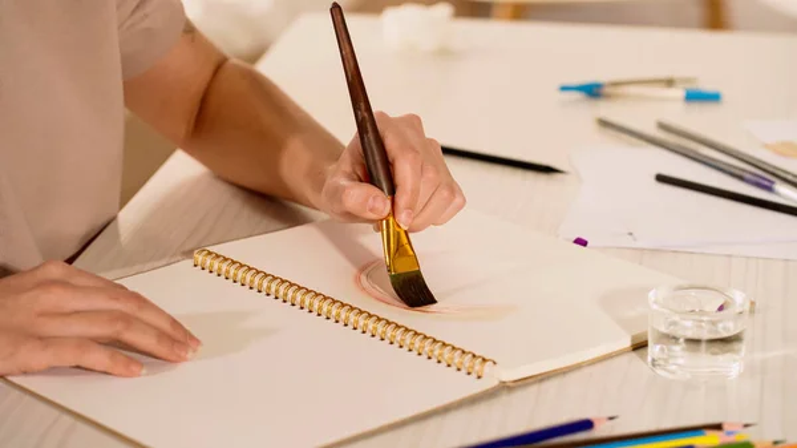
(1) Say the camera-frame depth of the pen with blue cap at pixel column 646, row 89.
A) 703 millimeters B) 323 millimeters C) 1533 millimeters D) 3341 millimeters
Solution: C
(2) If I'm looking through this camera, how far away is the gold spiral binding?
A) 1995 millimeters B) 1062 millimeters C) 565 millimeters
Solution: B
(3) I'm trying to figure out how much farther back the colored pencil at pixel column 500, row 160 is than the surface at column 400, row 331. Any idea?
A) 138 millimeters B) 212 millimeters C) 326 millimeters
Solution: C
